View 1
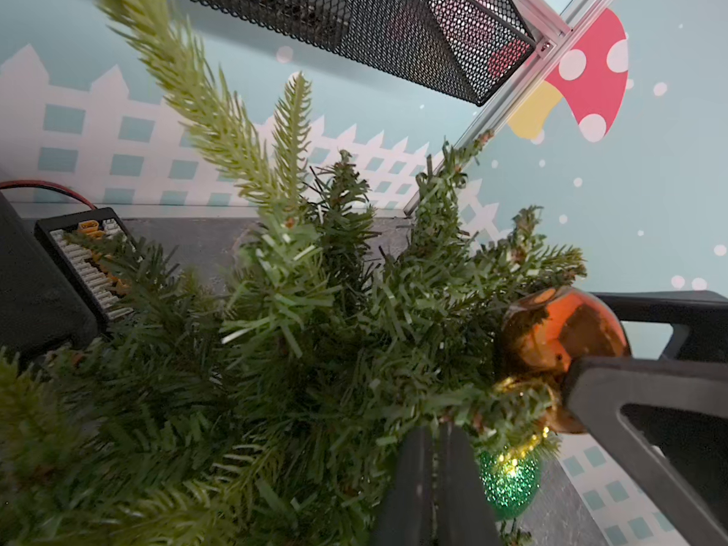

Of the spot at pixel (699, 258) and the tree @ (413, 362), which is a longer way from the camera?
Given the spot at pixel (699, 258) and the tree @ (413, 362), the farther one from the lens is the spot at pixel (699, 258).

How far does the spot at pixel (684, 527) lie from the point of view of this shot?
The camera sees the spot at pixel (684, 527) at a depth of 4.3in.

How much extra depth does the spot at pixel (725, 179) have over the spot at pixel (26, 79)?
Along the optical axis, the spot at pixel (725, 179) is offset behind the spot at pixel (26, 79) by 3.9in.

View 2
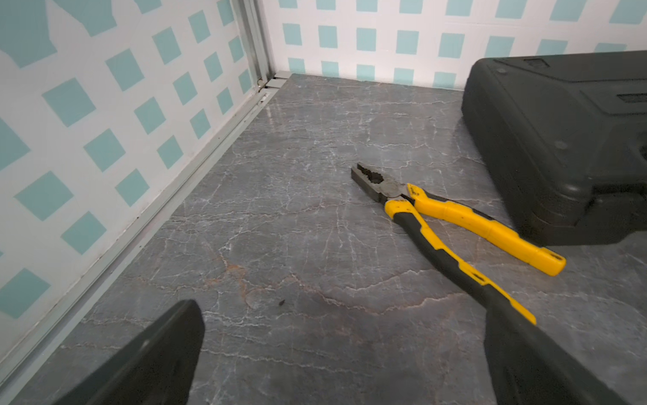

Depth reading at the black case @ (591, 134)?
Seen from the camera, the black case @ (591, 134) lies at a depth of 7.5in.

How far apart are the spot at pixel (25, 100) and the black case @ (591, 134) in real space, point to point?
Taking depth into account, the spot at pixel (25, 100) and the black case @ (591, 134) are 16.9in apart.

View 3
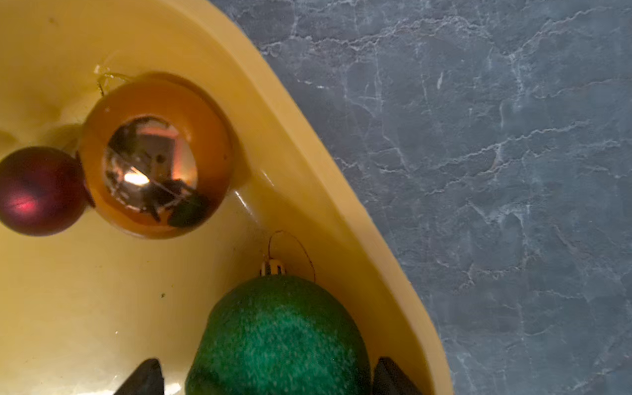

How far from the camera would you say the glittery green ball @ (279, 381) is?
The z-distance from the camera to the glittery green ball @ (279, 381) is 3.2in.

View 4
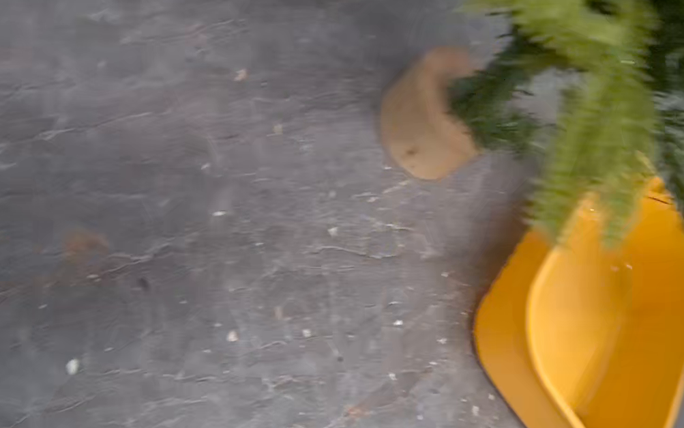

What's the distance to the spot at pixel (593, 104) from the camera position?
The spot at pixel (593, 104) is at a depth of 6.2in.

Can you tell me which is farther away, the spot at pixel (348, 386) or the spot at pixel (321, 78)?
Of the spot at pixel (348, 386) and the spot at pixel (321, 78), the one sitting further away is the spot at pixel (321, 78).

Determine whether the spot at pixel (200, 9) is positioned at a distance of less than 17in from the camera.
yes

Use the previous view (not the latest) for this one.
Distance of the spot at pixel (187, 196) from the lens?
The spot at pixel (187, 196) has a depth from the camera of 3.7in.

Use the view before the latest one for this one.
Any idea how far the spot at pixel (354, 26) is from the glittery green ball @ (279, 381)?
The spot at pixel (354, 26) and the glittery green ball @ (279, 381) are 5.6in apart.

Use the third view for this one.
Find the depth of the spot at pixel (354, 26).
The z-distance from the camera to the spot at pixel (354, 26) is 6.2in.

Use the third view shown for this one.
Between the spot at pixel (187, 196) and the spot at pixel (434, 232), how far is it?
Measured point to point, the spot at pixel (434, 232) and the spot at pixel (187, 196) are 4.7in apart.

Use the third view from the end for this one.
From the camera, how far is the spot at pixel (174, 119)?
In camera coordinates, the spot at pixel (174, 119) has a depth of 14.7in.

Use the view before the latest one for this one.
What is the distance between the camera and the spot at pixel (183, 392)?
Looking through the camera, the spot at pixel (183, 392) is about 5.0in away.

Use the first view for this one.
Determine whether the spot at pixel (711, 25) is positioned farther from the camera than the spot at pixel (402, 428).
yes

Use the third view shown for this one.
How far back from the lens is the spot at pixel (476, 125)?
Along the camera's viewing axis, the spot at pixel (476, 125) is 7.0in out.

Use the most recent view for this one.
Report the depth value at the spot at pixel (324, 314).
Relative to the camera, the spot at pixel (324, 314) sits at a depth of 11.4in.

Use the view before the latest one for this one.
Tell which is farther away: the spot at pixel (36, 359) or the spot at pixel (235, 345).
Between the spot at pixel (36, 359) and the spot at pixel (235, 345), the object deeper in the scene is the spot at pixel (36, 359).

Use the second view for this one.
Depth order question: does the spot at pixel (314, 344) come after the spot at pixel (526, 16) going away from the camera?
no

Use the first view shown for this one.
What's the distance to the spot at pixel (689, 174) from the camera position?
The spot at pixel (689, 174) has a depth from the camera of 21.1in.

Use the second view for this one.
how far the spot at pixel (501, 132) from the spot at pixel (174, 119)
The distance of the spot at pixel (501, 132) from the spot at pixel (174, 119) is about 14.6in.

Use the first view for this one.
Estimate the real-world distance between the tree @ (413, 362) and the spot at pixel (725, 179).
The tree @ (413, 362) and the spot at pixel (725, 179) sit about 25.3in from each other.

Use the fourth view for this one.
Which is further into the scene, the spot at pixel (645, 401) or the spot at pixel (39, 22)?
From the camera's viewpoint, the farther of the spot at pixel (645, 401) and the spot at pixel (39, 22) is the spot at pixel (645, 401).

